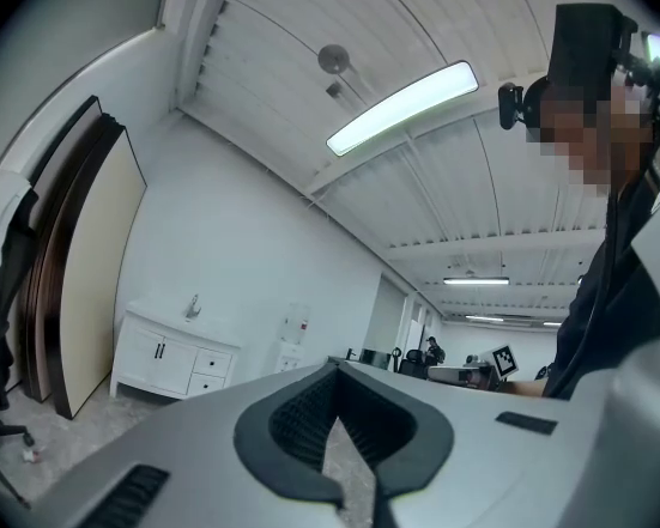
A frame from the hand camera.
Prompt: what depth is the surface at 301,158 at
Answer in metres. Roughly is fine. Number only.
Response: 2.1

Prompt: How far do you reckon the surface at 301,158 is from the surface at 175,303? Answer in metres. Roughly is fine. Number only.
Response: 2.2

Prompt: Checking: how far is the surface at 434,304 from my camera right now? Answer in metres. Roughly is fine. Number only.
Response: 5.0

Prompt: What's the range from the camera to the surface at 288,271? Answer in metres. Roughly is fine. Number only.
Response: 2.3

